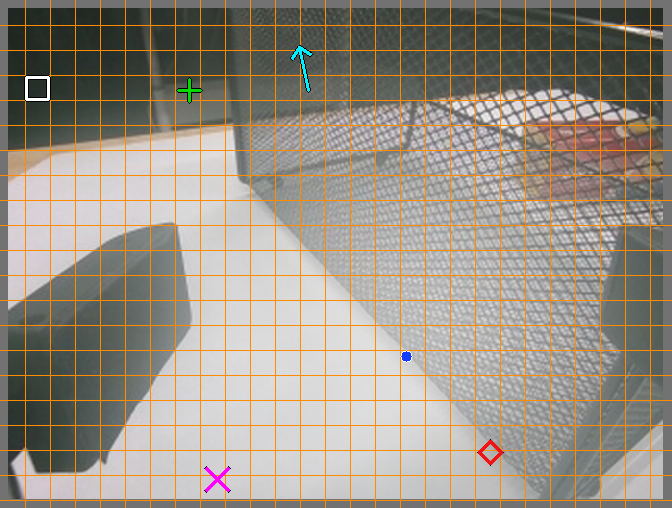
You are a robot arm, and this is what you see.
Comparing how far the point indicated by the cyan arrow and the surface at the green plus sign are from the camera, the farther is the surface at the green plus sign.
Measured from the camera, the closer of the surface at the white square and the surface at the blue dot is the surface at the blue dot.
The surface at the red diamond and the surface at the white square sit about 65.0 in from each other.
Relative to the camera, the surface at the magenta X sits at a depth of 6.6 in.
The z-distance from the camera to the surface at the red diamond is 6.9 in.
